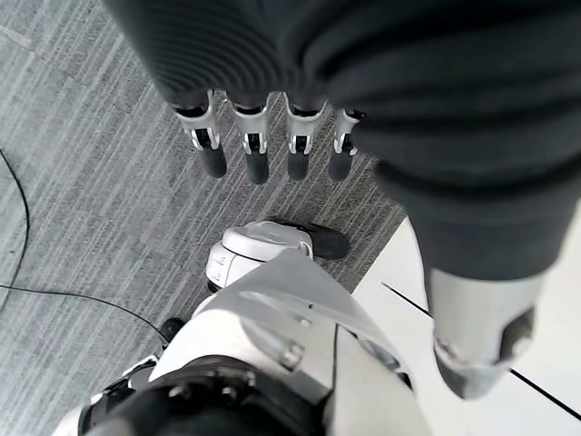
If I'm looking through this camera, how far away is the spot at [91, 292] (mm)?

about 667 millimeters

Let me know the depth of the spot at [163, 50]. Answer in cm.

about 7.2 centimeters

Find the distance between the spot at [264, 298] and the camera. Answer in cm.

about 13.0 centimeters

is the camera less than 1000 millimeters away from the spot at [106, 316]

yep

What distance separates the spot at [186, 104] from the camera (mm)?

about 105 millimeters

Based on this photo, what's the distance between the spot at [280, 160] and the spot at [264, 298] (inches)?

about 21.5 inches

